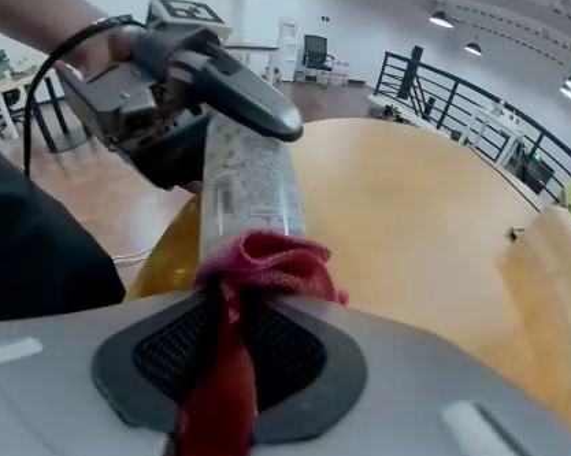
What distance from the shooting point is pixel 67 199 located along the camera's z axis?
3.087 feet

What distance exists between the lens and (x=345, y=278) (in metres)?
0.190

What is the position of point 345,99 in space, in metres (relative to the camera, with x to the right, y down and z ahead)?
(1.122, -2.118, 3.109)

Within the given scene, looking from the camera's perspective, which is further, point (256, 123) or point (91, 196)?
point (91, 196)

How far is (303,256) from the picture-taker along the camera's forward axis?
0.111 meters

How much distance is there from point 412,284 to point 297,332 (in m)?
0.174

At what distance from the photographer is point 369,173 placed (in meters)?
0.310

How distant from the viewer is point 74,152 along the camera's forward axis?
1201mm

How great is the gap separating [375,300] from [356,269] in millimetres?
33

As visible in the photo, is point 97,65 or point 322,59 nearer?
point 97,65

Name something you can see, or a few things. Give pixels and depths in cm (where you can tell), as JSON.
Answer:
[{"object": "soap dispenser", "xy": [247, 178]}, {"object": "red cloth", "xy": [267, 263], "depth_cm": 10.3}]

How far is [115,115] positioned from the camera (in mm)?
81

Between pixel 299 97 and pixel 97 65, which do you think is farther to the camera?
pixel 299 97

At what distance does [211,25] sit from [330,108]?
3.084m

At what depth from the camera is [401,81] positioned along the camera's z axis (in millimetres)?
3058

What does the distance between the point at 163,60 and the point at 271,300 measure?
148 mm

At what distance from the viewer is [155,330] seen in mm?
60

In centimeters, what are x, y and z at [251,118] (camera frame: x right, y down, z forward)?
(-1.9, -6.5, 11.0)
